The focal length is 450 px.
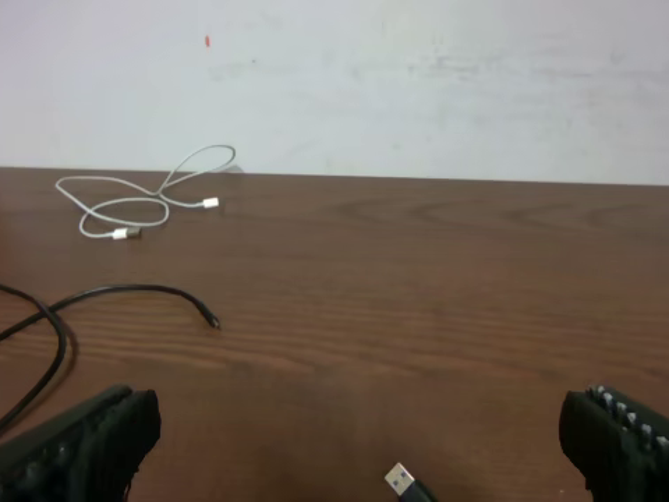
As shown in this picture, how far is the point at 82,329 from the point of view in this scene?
36.3 cm

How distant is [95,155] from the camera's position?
0.63 m

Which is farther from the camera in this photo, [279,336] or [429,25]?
[429,25]

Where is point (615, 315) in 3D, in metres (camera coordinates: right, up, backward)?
(0.236, -0.054, -0.364)

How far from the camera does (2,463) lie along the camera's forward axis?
6.5 centimetres

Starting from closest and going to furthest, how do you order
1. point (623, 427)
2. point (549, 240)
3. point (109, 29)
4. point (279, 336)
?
point (623, 427) < point (279, 336) < point (549, 240) < point (109, 29)

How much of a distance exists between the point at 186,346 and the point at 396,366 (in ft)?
0.52

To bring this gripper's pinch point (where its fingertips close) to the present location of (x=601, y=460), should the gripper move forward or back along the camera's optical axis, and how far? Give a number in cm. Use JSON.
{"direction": "back", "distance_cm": 1.8}

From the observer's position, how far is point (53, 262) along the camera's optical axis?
445 millimetres

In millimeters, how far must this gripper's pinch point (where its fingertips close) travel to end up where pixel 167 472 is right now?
212

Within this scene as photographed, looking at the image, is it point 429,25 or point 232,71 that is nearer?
point 429,25

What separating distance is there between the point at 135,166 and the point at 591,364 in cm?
59.4

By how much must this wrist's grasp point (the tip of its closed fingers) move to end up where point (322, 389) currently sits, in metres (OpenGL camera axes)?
(-0.013, -0.060, -0.212)

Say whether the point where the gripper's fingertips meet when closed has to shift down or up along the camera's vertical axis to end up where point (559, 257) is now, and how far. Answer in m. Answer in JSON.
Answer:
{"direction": "up", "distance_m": 0.028}

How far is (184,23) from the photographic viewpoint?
53.5cm

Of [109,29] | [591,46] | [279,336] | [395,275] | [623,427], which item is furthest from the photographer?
[109,29]

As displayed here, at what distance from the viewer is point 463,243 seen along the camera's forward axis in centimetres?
46.5

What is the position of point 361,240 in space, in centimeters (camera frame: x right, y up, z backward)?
(2.9, 1.1, -47.1)

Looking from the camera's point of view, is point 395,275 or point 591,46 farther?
point 591,46

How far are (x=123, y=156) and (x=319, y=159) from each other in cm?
26.7

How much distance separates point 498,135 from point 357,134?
0.593 ft

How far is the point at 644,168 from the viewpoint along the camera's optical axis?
22.46 inches

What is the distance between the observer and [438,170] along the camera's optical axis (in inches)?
23.63

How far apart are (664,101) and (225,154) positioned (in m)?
0.56

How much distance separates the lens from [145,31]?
21.41 inches

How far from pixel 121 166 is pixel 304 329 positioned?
0.43 meters

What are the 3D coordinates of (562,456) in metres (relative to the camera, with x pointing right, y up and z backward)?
(0.135, -0.122, -0.259)
